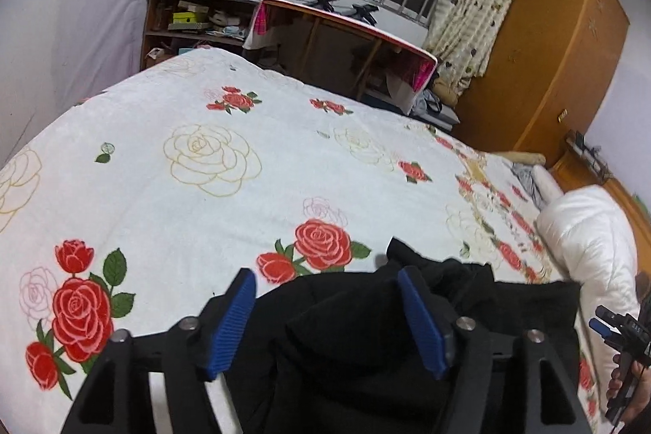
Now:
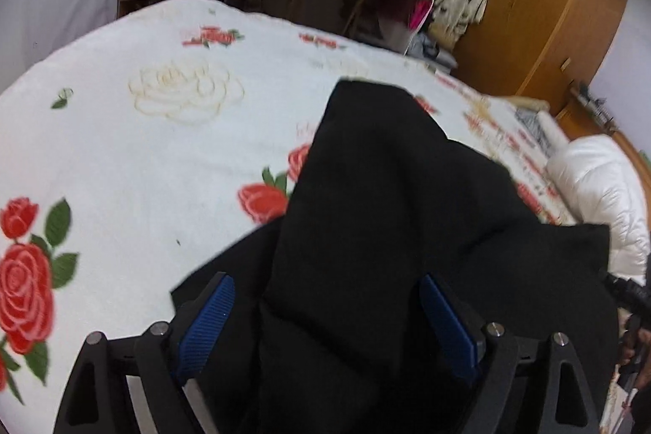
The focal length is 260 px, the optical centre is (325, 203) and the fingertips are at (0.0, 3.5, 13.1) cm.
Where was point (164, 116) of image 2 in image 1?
[195, 186]
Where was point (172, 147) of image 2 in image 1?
[205, 217]
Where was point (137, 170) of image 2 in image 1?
[178, 233]
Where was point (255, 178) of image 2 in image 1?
[269, 248]
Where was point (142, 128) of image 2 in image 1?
[178, 195]
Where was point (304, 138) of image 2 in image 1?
[309, 215]
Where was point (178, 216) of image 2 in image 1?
[212, 275]
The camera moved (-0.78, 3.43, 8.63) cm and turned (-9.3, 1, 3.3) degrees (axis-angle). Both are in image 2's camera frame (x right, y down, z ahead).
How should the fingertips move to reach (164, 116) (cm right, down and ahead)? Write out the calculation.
In image 1: (195, 186)
Lens distortion: too large to triangulate
Depth ≈ 25.5 cm
Right of the camera ≈ -19.3 cm
Down from the camera ≈ -10.4 cm
Offset = (right, down, depth) − fingertips = (-19.3, -10.4, 25.5) − (0.0, 3.5, 13.1) = (-19.3, -13.9, 12.4) cm
Between the fingers? no
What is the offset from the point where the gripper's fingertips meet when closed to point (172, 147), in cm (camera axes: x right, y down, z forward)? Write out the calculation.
In image 1: (205, 217)
Lens distortion: too large to triangulate
Depth ≈ 23.4 cm
Right of the camera ≈ -16.0 cm
Down from the camera ≈ -5.9 cm
Offset = (right, down, depth) − fingertips = (-16.0, -5.9, 23.4) − (0.0, 3.5, 13.1) = (-16.0, -9.4, 10.3) cm
Between the fingers? no
